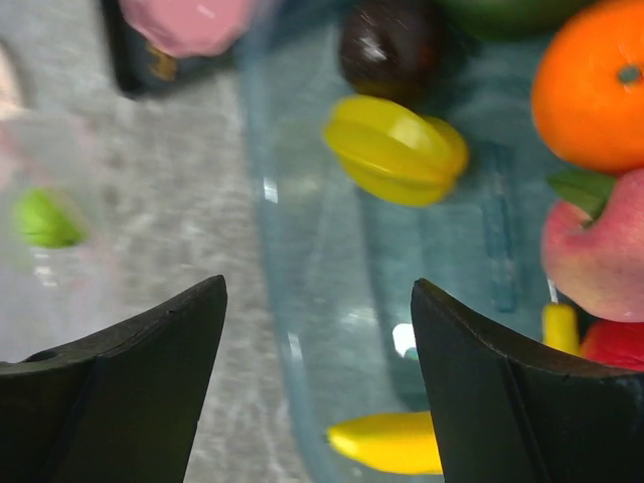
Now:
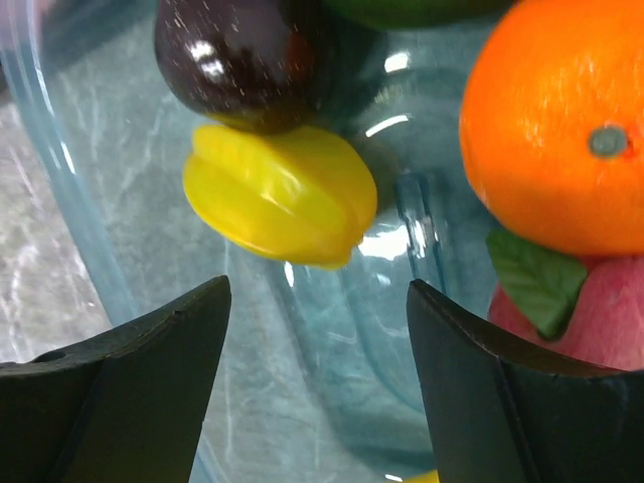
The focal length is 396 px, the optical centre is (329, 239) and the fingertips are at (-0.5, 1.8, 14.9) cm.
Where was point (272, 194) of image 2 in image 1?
[396, 134]
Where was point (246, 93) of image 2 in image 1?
[392, 66]
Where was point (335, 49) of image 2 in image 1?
[445, 58]
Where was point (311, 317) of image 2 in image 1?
[389, 268]
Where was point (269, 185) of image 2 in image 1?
[395, 128]
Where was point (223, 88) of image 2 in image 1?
[378, 62]
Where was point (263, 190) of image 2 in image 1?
[389, 131]
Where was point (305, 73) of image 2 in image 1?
[428, 64]
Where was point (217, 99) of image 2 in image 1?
[372, 70]
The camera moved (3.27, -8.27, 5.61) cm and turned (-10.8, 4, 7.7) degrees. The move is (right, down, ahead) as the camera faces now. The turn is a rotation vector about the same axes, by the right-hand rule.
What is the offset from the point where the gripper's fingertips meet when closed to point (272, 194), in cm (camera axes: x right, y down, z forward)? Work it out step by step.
Same point in image 1: (396, 134)
Lens distortion: small
With the camera's turn undone = (396, 134) rotated by (10.8, -4, -7.7) degrees = (351, 43)
Disparity in y = 43 - 194 = -151 px
Pixels from centre = 43 - 239 = -196 px
Depth = (focal length * move down - pixels from centre * move ahead) / disparity = (396 * (-8.27) - (-196) * 5.61) / (-151) = (-3274.92 - (-1099.56)) / (-151) = -2175.36 / (-151) = 14.4 cm
Right of the camera = (x - centre x) * depth / focal length = (272 - 329) * 14.4 / 396 = -2.1 cm
Down from the camera = (y - centre y) * depth / focal length = (194 - 239) * 14.4 / 396 = -1.6 cm
From the fingertips = (right, down, depth) - fingertips = (-2.1, -1.6, 14.4) - (-0.5, 1.8, 14.9) = (-1.6, -3.4, -0.5) cm
Between the fingers? no
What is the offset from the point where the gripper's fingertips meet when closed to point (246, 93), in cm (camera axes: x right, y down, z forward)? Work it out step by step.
Same point in image 1: (392, 66)
Lens distortion: small
With the camera's turn undone = (392, 66) rotated by (10.8, -4, -7.7) degrees = (338, -36)
Disparity in y = -36 - 93 = -129 px
Pixels from centre = -36 - 239 = -275 px
Depth = (focal length * move down - pixels from centre * move ahead) / disparity = (396 * (-8.27) - (-275) * 5.61) / (-129) = (-3274.92 - (-1542.75)) / (-129) = -1732.17 / (-129) = 13.4 cm
Right of the camera = (x - centre x) * depth / focal length = (246 - 329) * 13.4 / 396 = -2.8 cm
Down from the camera = (y - centre y) * depth / focal length = (93 - 239) * 13.4 / 396 = -4.9 cm
From the fingertips = (right, down, depth) - fingertips = (-2.8, -4.9, 13.4) - (-0.5, 1.8, 14.9) = (-2.3, -6.7, -1.5) cm
Between the fingers? no
